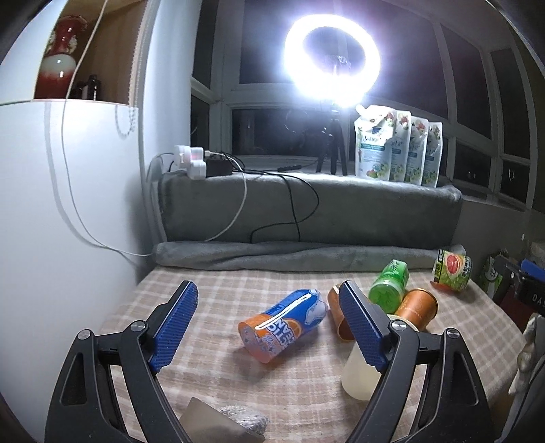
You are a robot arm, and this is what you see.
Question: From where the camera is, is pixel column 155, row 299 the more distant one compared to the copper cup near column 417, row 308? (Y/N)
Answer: Y

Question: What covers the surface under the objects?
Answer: A pale checked cloth

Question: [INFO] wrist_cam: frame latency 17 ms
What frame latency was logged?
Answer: 17 ms

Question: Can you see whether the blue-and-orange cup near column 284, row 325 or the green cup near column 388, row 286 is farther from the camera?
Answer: the green cup

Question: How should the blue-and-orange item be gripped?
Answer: Gently, around its sides

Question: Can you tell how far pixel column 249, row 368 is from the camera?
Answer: approx. 9.0 in

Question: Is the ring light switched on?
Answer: Yes, it is glowing

